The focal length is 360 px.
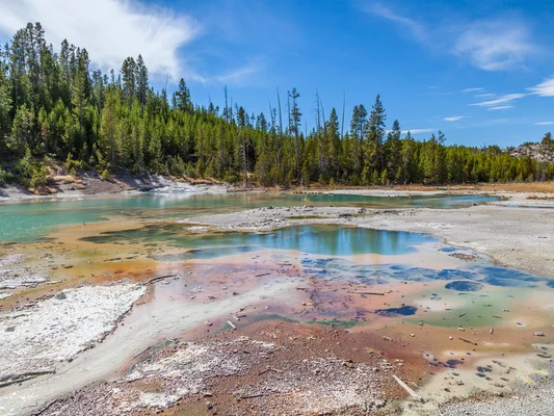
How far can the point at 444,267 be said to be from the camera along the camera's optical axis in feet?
42.7

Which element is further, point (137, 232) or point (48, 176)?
point (48, 176)

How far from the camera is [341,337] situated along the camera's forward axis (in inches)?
289

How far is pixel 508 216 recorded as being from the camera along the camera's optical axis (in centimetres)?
2638

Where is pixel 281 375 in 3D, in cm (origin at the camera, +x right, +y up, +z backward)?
(6, -270, -578)

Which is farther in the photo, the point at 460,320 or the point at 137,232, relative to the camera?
the point at 137,232

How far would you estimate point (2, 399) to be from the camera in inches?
199

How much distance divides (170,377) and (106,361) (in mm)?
1433

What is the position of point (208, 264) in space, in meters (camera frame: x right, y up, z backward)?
(-2.65, -2.18, -13.72)

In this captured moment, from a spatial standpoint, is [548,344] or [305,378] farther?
[548,344]

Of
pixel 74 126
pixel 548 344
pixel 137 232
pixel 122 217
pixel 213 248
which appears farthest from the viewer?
pixel 74 126

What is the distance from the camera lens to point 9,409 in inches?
191

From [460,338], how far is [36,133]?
3173 inches

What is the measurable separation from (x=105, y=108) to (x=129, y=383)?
3071 inches

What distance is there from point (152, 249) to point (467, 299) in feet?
42.5

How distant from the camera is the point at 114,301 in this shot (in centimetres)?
925

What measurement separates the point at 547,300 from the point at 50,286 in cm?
1398

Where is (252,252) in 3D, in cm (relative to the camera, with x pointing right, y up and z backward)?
(-113, -198, -1606)

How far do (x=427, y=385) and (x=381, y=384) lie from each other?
70 centimetres

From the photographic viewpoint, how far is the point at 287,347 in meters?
6.84

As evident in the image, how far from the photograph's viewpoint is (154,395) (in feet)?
17.0

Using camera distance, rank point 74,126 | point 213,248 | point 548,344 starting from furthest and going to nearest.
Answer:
1. point 74,126
2. point 213,248
3. point 548,344

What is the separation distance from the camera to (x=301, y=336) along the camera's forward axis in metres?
7.38
